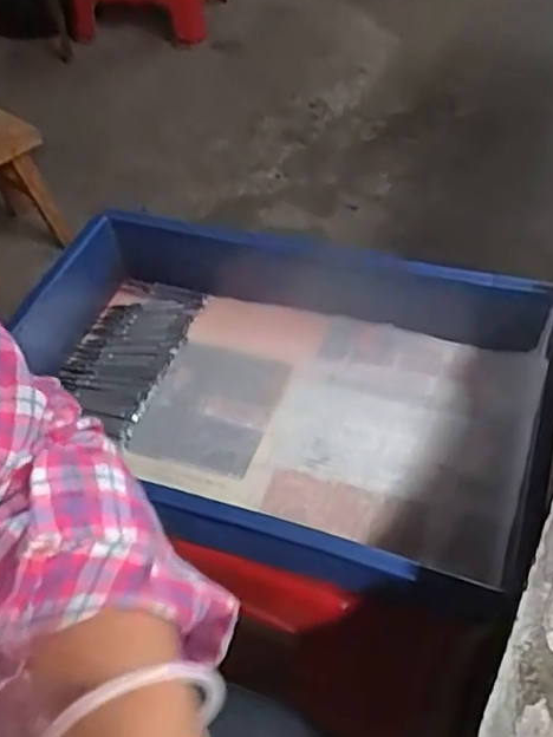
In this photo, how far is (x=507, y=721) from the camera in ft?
0.95

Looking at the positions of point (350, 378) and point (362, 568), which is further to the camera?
point (350, 378)

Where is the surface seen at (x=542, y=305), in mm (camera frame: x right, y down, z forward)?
(210, -48, 591)

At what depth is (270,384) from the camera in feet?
2.09

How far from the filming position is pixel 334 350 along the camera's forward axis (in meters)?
0.66

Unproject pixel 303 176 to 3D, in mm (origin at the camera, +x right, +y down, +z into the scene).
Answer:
(57, -392, 1618)

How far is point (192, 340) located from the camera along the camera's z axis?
2.201 ft

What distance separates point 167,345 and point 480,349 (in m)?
0.27

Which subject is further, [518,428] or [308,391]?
[308,391]

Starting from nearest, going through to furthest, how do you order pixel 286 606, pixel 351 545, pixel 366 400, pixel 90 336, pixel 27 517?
pixel 27 517 → pixel 351 545 → pixel 286 606 → pixel 366 400 → pixel 90 336

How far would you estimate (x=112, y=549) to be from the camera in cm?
28.6

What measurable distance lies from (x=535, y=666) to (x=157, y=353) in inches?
17.31

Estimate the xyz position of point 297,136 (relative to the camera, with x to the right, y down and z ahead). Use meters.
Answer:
(0.047, -0.498, 1.709)

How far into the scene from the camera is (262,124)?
1.74m

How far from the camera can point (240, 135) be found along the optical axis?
1.70 meters

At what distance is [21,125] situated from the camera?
1.34 meters

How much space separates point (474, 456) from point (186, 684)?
0.36 metres

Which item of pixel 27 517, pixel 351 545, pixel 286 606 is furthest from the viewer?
pixel 286 606

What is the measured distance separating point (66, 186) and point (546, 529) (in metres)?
1.85

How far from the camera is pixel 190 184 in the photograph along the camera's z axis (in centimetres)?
175.1

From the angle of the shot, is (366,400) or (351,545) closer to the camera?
(351,545)

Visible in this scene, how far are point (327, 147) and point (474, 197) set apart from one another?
0.32m

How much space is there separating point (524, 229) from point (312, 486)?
106.5 cm
